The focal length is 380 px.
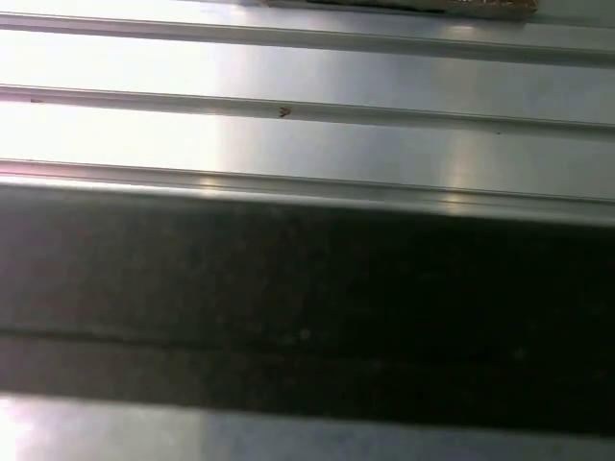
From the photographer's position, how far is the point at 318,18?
0.202 m

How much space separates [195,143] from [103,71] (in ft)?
0.213

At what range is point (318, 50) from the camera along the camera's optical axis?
0.661 ft

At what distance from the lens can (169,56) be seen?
20.1cm

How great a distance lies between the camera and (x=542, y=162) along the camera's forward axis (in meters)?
0.192

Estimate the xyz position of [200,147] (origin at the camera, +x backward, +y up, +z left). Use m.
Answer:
(-0.194, 0.044, 0.053)

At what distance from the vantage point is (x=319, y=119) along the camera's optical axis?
19.9 centimetres

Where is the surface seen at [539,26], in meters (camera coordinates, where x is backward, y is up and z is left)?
(-0.201, 0.111, -0.125)

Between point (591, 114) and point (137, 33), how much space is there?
0.242m

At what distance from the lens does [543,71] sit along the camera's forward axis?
199mm

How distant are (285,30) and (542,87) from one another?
13.9cm

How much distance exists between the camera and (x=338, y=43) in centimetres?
20.2

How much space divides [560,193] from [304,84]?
141 millimetres

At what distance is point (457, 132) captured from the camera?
0.642 feet

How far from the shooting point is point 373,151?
194 millimetres

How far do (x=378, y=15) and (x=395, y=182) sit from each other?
0.301 feet

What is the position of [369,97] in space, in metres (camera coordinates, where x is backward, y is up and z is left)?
(-0.198, 0.072, -0.034)

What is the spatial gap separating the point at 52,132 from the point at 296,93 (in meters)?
0.127
